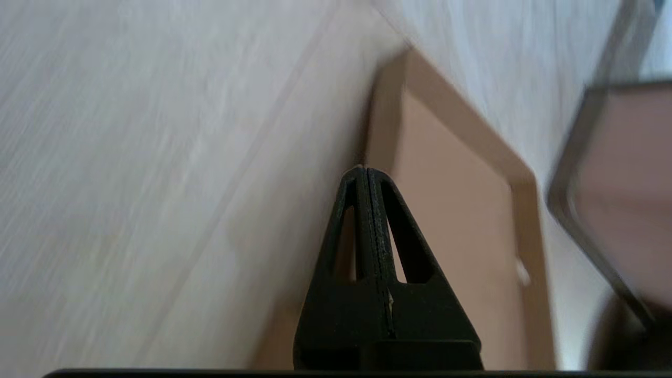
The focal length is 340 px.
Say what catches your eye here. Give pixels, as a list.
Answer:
- lid (451, 209)

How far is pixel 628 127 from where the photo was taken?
54.7cm

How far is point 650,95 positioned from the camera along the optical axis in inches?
21.73
